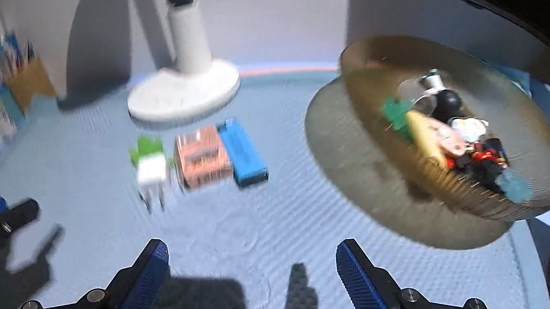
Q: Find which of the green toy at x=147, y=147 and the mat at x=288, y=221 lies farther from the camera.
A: The green toy, by depth.
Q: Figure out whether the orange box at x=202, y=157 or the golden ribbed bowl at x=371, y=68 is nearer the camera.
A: The orange box is nearer.
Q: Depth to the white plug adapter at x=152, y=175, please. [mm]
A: Maybe 204 mm.
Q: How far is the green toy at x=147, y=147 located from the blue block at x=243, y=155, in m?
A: It comes to 0.100 m.
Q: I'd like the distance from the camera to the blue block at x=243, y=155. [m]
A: Estimated at 0.225 m.
